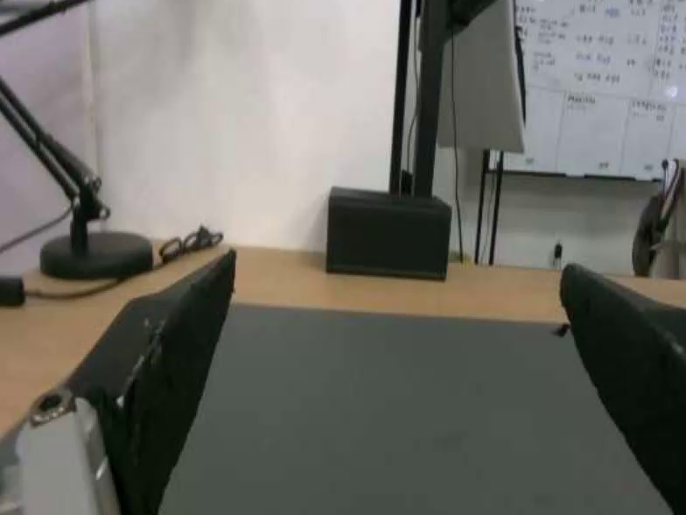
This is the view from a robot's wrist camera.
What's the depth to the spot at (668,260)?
Measured from the camera, the spot at (668,260) is 190.7 cm away.
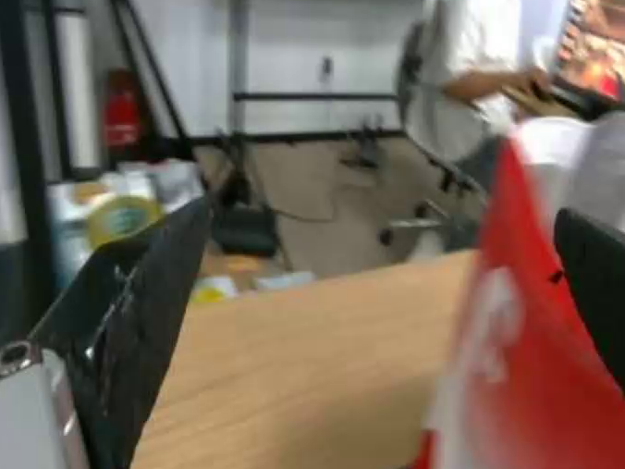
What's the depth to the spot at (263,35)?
Measured from the camera, the spot at (263,35) is 268.7 cm away.
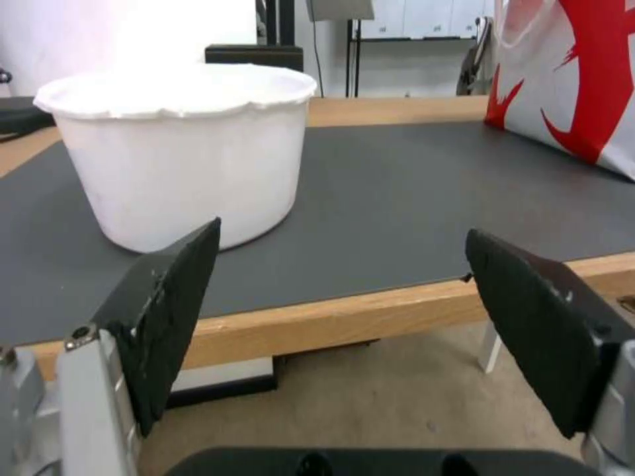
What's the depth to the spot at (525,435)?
Measured from the camera, the spot at (525,435) is 104.9 cm away.
